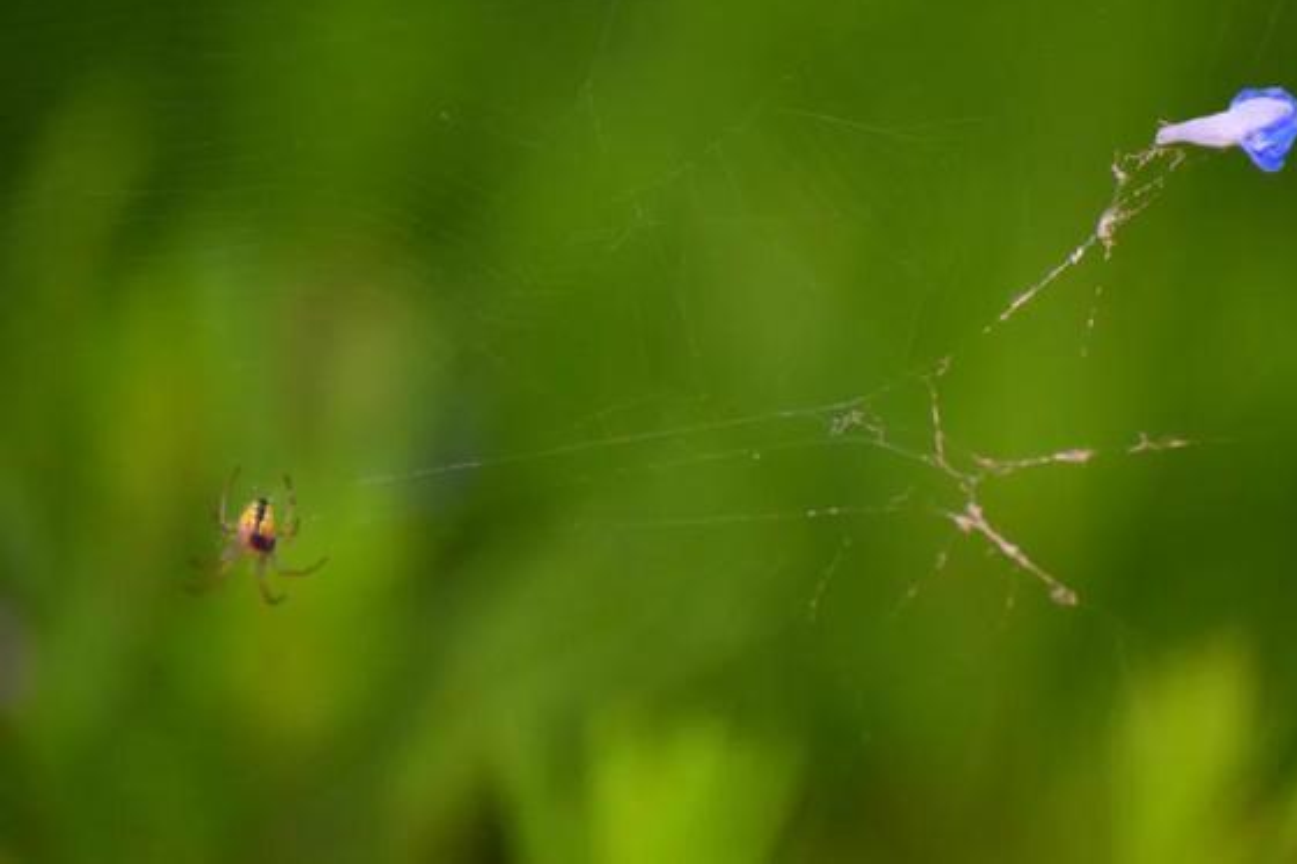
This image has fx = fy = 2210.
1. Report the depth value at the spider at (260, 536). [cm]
20.6 cm.
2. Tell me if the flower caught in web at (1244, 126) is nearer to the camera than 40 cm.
Yes.
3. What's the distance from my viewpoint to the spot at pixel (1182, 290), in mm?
213 mm.
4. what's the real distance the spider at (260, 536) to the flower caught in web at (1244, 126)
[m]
0.101 m.
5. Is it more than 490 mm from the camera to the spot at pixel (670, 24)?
No.
